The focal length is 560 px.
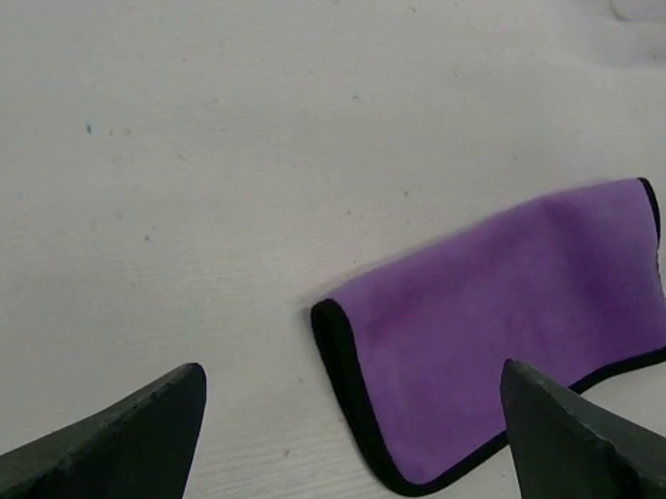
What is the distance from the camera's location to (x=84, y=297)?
287 millimetres

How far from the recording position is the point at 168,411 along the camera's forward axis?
0.398ft

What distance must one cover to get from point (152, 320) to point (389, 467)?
157 mm

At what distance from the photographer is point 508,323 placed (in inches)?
14.44

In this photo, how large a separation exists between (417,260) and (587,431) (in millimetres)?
264

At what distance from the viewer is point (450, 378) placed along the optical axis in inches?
13.47

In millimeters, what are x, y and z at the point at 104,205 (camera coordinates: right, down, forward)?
(-117, -22, 299)

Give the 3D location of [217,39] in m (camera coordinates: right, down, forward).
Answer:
(-0.068, -0.124, 0.339)

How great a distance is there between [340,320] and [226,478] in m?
0.103

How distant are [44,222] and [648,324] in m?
0.397

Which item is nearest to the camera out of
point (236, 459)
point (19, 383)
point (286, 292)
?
point (19, 383)

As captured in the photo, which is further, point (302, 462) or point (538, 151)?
point (538, 151)

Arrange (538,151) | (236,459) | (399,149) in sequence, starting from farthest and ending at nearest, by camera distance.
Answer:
(538,151) > (399,149) > (236,459)

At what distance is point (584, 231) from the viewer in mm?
396

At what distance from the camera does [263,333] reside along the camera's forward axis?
1.034 ft

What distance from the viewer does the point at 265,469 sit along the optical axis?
30.2 cm

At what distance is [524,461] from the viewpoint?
0.392 ft

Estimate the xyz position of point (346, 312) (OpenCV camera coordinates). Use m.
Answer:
(0.008, 0.036, 0.315)

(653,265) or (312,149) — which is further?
(653,265)

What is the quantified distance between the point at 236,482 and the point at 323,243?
0.143 metres

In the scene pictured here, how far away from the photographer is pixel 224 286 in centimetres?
31.3

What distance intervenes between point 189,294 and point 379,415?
127 millimetres

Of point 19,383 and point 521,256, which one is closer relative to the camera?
point 19,383
